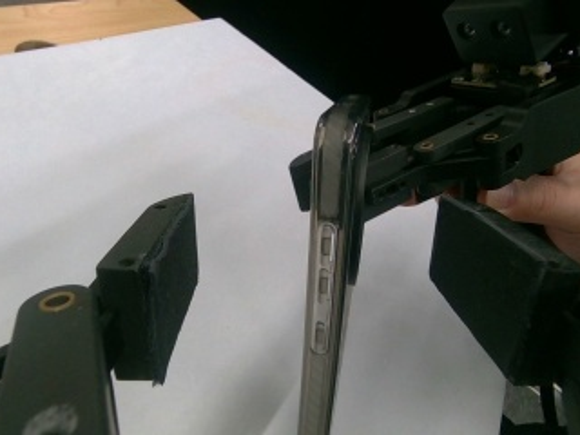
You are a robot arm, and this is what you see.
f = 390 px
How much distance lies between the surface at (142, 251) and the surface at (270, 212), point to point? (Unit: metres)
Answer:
0.266 m
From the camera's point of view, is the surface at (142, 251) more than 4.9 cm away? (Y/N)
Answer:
Y
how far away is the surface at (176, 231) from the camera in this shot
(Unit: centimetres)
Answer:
8.7 cm
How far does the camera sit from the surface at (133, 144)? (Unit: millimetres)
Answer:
325 mm
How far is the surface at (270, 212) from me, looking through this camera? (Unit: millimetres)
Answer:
341 mm
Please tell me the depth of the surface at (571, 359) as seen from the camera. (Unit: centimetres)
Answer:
6.9 cm
